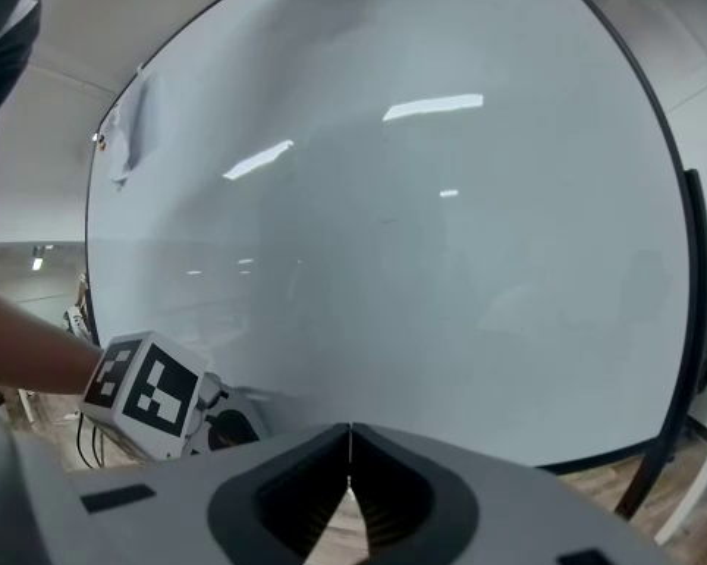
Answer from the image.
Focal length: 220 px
- So how far away from us is the surface at (453, 212) in this picture?
- 16.9 cm
- Tell me the distance between the camera and the surface at (486, 220).
- 16.2 cm
- I'd like the distance from the camera to the surface at (396, 291).
- 18.3 cm
- What's the range from the camera to the surface at (346, 305)?
- 19.6 cm
- Estimate the distance from the camera to the surface at (527, 354).
- 15.2 cm
- What's the camera's distance to the surface at (537, 178)?
- 14.7 cm
- I want to know how far the surface at (360, 178) is from the camera.
- 19.0 cm
